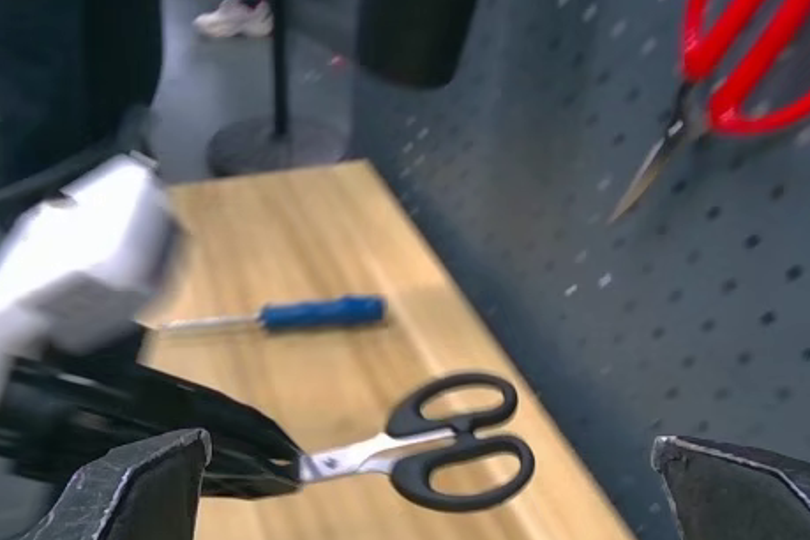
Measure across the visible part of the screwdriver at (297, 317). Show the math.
True span ≈ 13.6 cm
Opposite edges: (186, 331), (383, 307)
Apparent span = sqrt((383 - 186)^2 + (331 - 307)^2) = 198 px
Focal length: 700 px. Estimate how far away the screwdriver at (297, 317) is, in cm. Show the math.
Depth = focal length * true span / apparent span = 700 * 13.6 / 198 = 48.1 cm
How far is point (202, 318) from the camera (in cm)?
48.8
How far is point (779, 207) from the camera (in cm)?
28.9
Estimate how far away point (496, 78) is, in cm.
46.4
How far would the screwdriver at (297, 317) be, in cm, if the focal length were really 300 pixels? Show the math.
Depth = focal length * true span / apparent span = 300 * 13.6 / 198 = 20.6 cm
